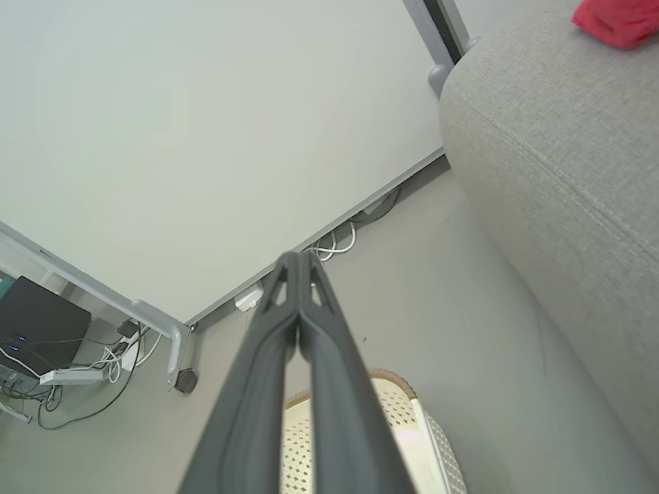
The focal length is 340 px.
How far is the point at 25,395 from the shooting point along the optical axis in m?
1.550

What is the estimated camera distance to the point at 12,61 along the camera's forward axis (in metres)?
0.524

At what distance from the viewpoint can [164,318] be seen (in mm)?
963

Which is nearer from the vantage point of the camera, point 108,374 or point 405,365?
point 405,365

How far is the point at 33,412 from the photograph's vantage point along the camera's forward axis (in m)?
1.560

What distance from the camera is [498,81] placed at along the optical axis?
330 millimetres

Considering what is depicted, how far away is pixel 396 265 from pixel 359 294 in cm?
10.4

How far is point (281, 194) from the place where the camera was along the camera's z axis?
2.556 ft

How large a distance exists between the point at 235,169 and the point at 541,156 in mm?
599

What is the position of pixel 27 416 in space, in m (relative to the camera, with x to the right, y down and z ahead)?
(-1.543, 0.875, 1.534)

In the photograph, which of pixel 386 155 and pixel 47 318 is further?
pixel 47 318

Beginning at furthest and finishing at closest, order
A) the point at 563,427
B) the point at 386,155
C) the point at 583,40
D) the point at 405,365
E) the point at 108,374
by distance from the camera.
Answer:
the point at 108,374 → the point at 386,155 → the point at 405,365 → the point at 563,427 → the point at 583,40

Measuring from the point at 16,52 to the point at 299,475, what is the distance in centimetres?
86.3

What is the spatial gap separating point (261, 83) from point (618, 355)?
63.7 cm

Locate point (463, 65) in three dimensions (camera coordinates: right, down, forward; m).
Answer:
(0.156, -0.213, 0.401)

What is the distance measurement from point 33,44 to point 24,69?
0.052 metres

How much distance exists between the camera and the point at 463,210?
2.381 ft

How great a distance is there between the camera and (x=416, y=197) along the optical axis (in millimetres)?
840

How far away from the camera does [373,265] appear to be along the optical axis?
0.785 m

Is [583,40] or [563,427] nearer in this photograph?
[583,40]

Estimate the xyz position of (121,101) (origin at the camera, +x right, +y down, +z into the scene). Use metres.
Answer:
(-0.397, -0.279, 0.599)

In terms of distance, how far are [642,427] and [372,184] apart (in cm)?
64.1

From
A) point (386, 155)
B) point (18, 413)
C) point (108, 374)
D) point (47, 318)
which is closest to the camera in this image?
point (386, 155)
